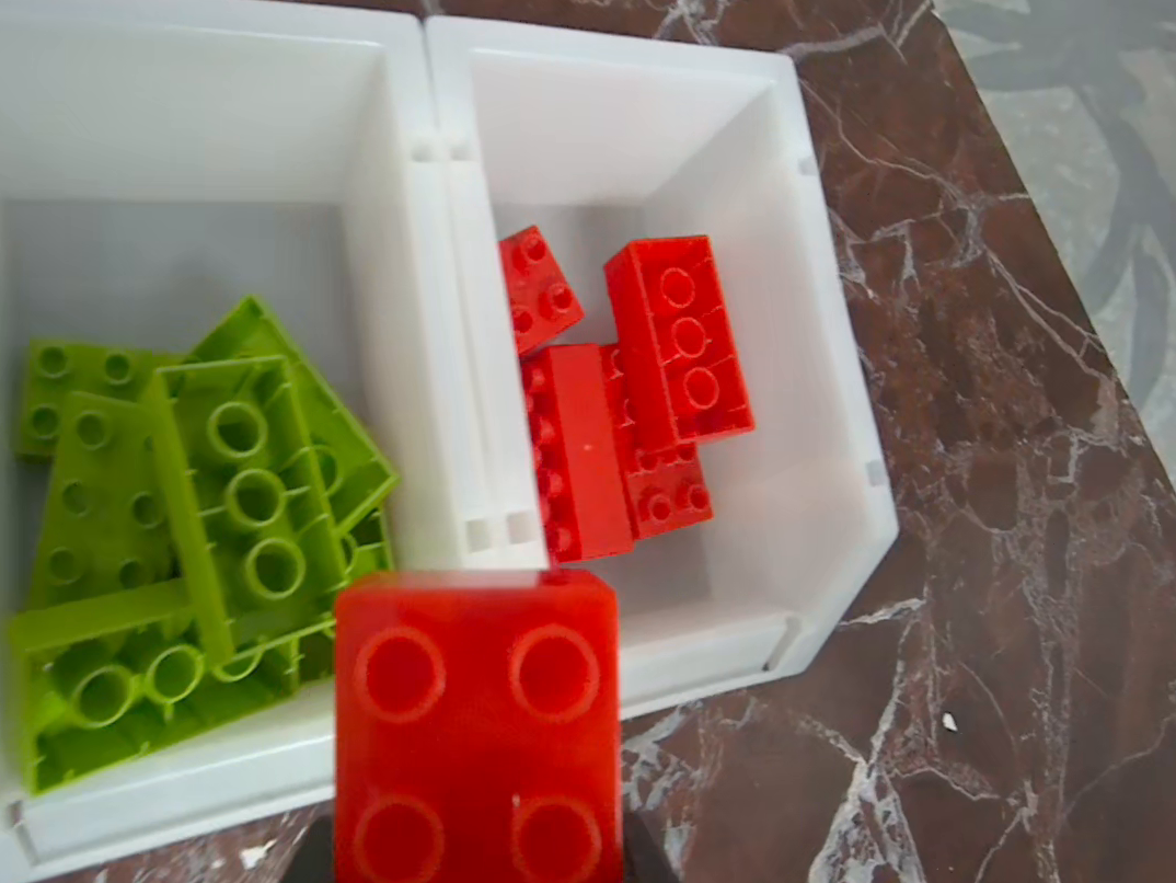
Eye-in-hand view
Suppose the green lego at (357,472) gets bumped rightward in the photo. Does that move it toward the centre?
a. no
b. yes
b. yes
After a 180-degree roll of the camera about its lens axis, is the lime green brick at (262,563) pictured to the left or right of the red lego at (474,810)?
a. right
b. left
a. right
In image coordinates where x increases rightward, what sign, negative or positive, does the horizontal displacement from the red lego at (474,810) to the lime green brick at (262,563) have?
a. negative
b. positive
a. negative
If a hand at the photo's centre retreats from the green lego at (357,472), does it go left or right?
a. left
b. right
b. right
